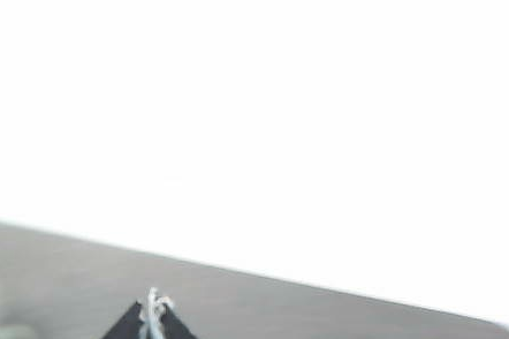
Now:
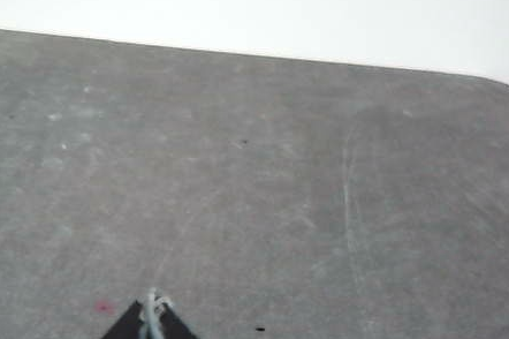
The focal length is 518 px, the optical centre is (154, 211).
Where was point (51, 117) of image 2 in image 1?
out of view
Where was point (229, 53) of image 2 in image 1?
[295, 276]
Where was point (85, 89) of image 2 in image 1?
hidden
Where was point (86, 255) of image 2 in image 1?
out of view
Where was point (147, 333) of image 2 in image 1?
on the gripper
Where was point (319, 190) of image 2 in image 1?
out of view
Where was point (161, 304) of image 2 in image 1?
on the gripper
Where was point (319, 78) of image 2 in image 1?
[370, 318]
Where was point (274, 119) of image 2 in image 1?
out of view
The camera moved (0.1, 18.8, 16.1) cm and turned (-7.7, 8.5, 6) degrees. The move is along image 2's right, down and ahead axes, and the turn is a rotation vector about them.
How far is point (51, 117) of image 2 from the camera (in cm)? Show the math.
In image 1: out of view, so can't triangulate
Estimated depth: about 50.0 cm
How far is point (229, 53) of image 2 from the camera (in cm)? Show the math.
In image 1: (295, 276)
Lens distortion: small
Corrected for the turn = (295, 276) rotated by (7.7, -8.5, -6) degrees = (217, 195)
Parallax in y = 195 - 53 = 142 px
Pixels from centre = 195 - 211 = -16 px
Depth = (focal length * move down - pixels from centre * move ahead) / parallax = (518 * 18.8 - (-16) * 16.1) / 142 = (9738.4 - (-257.6)) / 142 = 9996 / 142 = 70.4 cm
